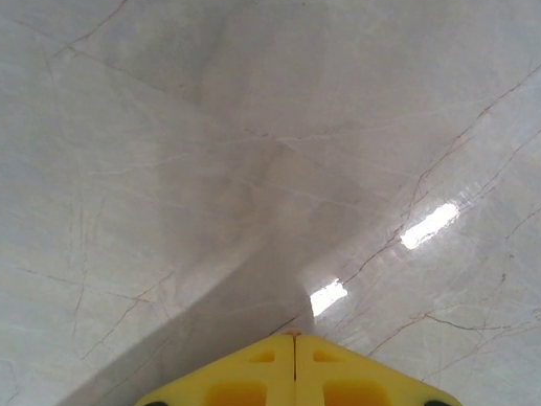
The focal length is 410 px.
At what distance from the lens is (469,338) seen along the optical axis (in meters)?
0.120

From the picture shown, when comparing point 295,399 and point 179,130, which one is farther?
point 179,130

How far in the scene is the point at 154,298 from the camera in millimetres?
111

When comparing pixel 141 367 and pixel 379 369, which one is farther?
pixel 141 367

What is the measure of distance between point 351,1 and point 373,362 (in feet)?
0.241

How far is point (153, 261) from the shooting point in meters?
0.107

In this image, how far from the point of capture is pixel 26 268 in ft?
0.350

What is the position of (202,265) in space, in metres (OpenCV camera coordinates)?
(-0.018, 0.016, 0.108)

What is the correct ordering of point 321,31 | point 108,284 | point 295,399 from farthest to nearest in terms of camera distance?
point 108,284, point 321,31, point 295,399

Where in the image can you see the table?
(271, 109)

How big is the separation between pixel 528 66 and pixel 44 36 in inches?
4.25

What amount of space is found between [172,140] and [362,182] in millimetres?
47

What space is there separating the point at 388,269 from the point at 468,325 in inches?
1.30

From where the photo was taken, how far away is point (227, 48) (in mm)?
90

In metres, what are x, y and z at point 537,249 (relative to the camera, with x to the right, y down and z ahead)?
(0.074, 0.013, 0.110)

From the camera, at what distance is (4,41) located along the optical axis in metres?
0.088

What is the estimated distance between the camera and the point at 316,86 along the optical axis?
0.093 meters

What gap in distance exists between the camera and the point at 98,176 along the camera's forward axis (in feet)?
0.324
